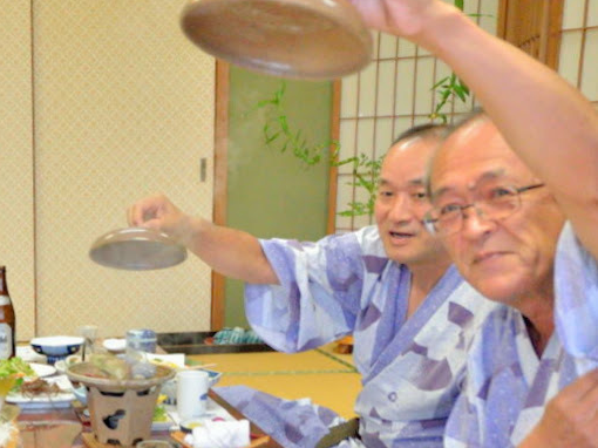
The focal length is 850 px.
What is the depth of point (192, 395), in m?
2.150
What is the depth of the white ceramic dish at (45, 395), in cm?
227.9
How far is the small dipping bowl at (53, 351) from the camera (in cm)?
291.8
